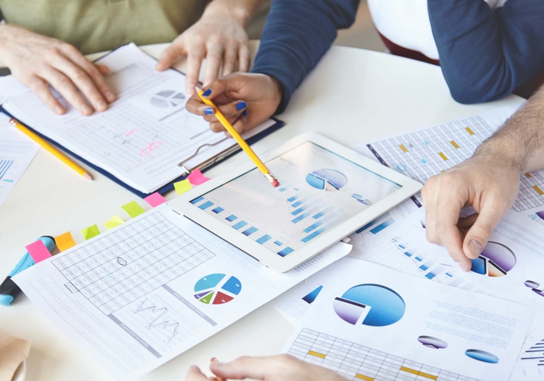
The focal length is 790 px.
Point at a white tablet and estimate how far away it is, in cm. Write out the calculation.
Location: (298, 200)
Endpoints: (170, 206), (418, 182)
Size in pixels = sqrt((418 - 170)**2 + (206 - 182)**2) = 249 px
Real size ~ 25.5 cm
Distance from the camera = focal length * real size / size in pixels = 790 * 25.5 / 249 = 80.9 cm
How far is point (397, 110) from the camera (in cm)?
97.0
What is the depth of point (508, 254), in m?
0.763
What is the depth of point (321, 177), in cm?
84.3
